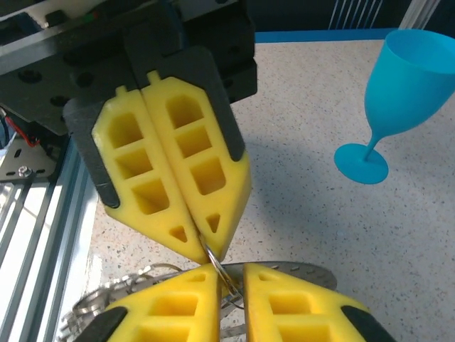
Input: An instruction says 'move ___ from the blue goblet to reach the thin metal strip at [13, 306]' in the camera's view. Which word would make it wrong, left or right?
Output: right
Input: If I put my fingers on the left side of the blue goblet, from the camera's view, are they between the blue goblet and the thin metal strip?
Output: yes
